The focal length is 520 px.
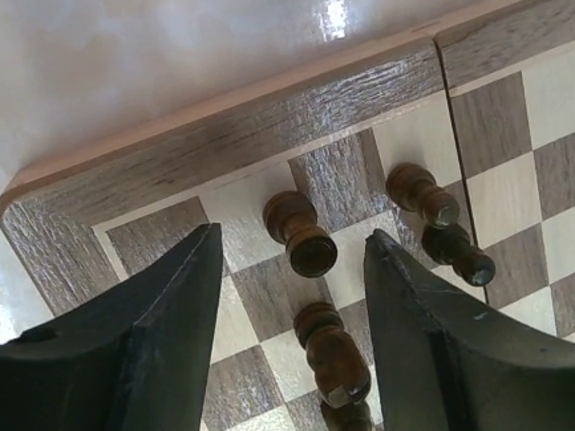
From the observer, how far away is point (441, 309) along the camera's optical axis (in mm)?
88

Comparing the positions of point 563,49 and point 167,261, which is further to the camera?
point 563,49

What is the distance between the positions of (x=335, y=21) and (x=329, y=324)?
0.105 metres

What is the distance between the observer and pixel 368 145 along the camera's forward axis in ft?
0.555

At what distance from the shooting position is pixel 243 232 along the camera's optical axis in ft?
0.559

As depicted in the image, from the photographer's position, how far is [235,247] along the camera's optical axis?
0.564 feet

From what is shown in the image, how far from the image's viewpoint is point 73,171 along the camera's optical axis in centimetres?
15.1

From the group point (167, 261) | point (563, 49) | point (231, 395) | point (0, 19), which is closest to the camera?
point (167, 261)

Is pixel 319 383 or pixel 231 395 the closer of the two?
pixel 319 383

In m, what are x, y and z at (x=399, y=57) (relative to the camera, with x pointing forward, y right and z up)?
(0.160, 0.035, 0.050)

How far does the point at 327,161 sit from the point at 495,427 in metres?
0.117

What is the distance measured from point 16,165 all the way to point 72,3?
2.19 inches

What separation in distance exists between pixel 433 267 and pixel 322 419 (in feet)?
0.247

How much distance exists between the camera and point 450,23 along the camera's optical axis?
168 millimetres

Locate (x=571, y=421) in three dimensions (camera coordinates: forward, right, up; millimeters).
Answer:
(46, 24, -18)

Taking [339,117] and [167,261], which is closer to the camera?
[167,261]

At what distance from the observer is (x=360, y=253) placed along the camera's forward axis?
18.5cm

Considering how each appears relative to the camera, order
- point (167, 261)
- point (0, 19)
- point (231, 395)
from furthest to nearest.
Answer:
1. point (231, 395)
2. point (0, 19)
3. point (167, 261)

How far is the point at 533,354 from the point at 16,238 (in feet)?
0.466

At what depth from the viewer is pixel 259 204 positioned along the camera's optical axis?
168 mm

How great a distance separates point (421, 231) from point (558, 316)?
8.4 cm

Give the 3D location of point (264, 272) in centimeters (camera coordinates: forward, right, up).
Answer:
(17.8, -0.8, -1.9)

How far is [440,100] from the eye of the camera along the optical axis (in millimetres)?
169
